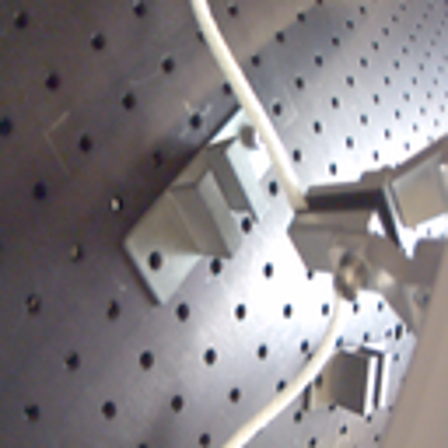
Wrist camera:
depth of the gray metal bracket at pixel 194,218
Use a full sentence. From the lens, the gray metal bracket at pixel 194,218 is about 163 millimetres away.
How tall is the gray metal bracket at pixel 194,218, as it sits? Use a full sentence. The gray metal bracket at pixel 194,218 rises 28 millimetres from the work surface.
